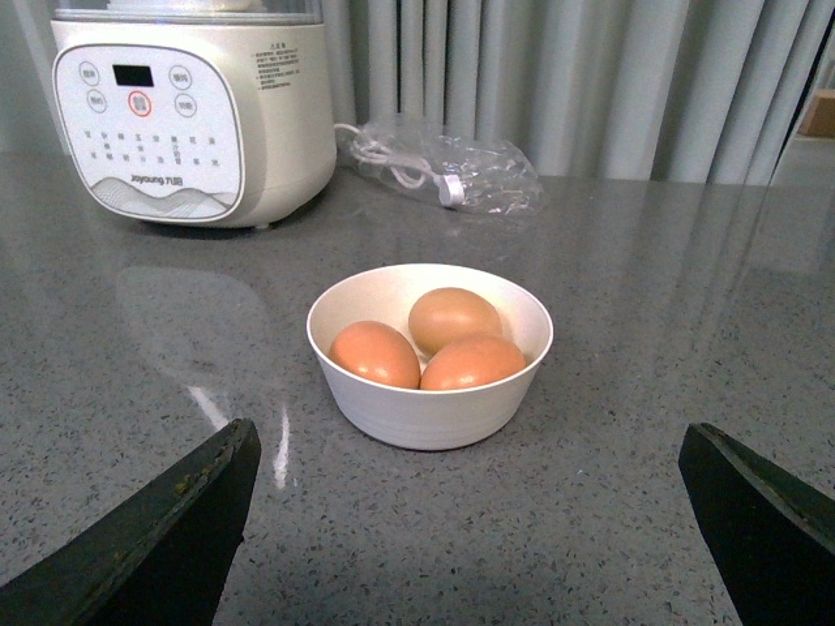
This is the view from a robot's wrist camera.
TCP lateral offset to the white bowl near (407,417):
13 mm left
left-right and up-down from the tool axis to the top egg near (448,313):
7 mm right, 64 mm down
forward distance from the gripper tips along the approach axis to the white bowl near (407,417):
92 mm
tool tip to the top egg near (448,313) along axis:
161 mm
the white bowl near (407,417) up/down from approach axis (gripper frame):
75 mm down
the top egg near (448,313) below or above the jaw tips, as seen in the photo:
above
